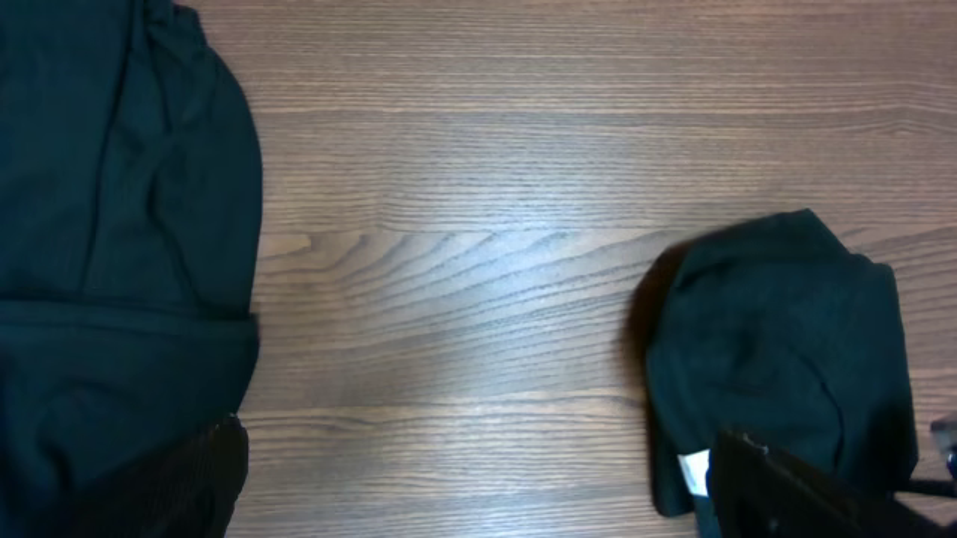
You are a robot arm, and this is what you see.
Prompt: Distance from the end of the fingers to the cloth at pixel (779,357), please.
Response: 318 mm

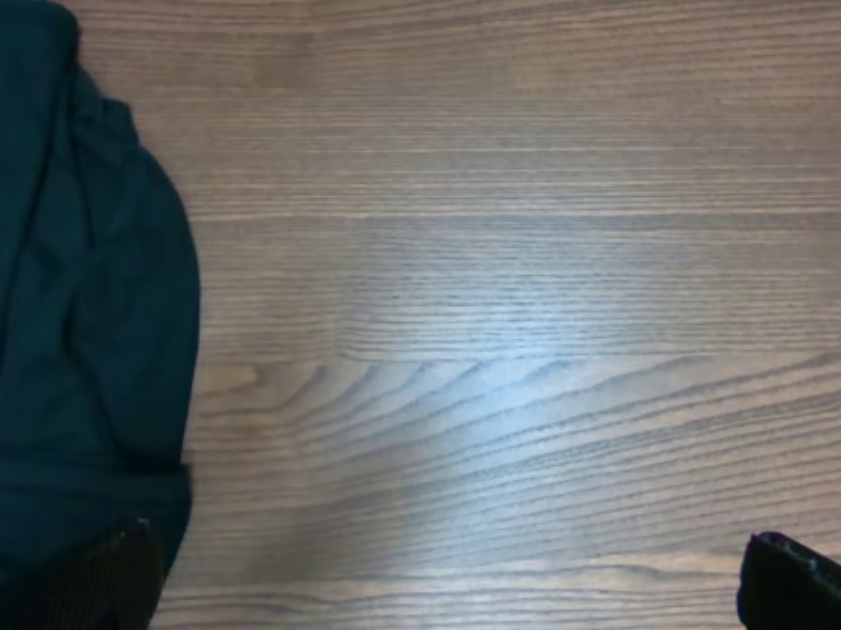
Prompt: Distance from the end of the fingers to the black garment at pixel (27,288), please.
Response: 316 mm

